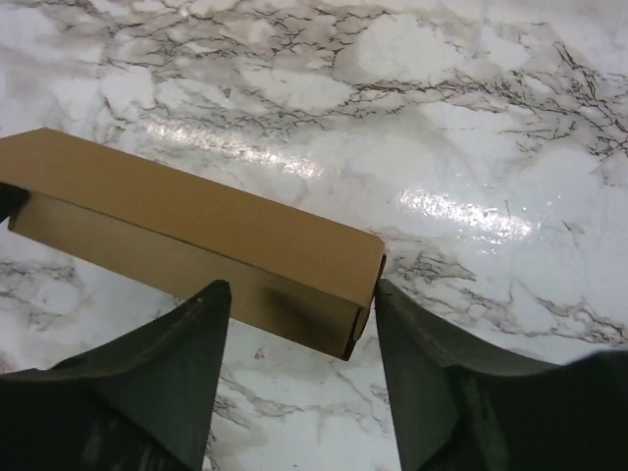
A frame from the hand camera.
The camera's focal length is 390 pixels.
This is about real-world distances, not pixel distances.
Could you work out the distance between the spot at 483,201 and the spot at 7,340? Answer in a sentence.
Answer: The distance is about 365 millimeters.
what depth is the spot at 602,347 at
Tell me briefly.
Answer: Roughly 239 millimeters from the viewpoint.
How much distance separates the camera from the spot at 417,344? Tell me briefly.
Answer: 84 millimeters from the camera.
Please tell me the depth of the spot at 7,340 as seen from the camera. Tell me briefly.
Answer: Somewhere near 296 millimeters.
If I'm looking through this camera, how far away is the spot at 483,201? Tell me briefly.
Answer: 246 millimeters, roughly.
